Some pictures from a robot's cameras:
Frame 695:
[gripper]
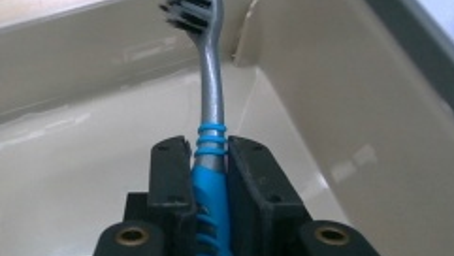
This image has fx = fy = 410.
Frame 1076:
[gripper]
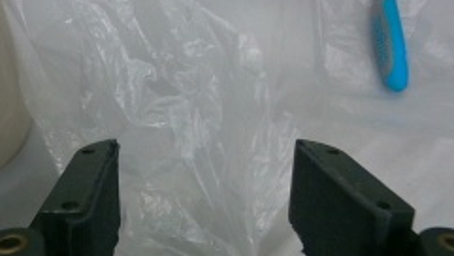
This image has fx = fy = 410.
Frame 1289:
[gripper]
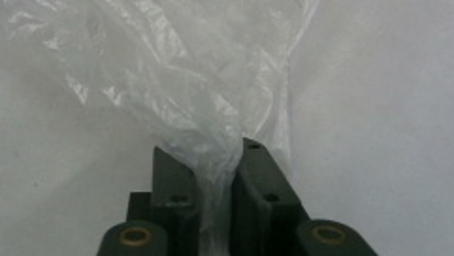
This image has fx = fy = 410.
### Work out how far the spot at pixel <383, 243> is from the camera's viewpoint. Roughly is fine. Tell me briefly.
Roughly 5 inches from the viewpoint.

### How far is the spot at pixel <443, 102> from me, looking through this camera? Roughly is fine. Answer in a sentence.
It's roughly 5 inches from the lens.

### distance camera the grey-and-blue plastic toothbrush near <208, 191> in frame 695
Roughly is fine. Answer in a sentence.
That's 4 inches.

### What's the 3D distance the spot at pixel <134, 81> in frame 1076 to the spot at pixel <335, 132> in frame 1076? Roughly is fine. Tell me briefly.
Around 3 inches, point to point.

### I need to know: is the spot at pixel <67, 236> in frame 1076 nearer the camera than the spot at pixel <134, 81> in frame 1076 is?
Yes.

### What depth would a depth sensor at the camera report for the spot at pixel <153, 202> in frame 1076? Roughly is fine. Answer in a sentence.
The spot at pixel <153, 202> in frame 1076 sits about 5 inches away.

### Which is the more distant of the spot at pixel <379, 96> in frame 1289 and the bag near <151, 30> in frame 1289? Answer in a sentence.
The spot at pixel <379, 96> in frame 1289 is more distant.

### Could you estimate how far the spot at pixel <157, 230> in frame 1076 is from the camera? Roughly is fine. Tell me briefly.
Roughly 5 inches.

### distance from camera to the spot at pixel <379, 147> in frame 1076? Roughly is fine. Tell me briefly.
About 7 inches from the camera.

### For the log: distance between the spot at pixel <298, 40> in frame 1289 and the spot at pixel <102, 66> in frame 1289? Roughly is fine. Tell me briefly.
Roughly 2 inches.

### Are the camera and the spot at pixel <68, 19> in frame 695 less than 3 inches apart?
No.

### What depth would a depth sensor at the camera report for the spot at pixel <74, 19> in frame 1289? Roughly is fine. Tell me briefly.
Roughly 4 inches.

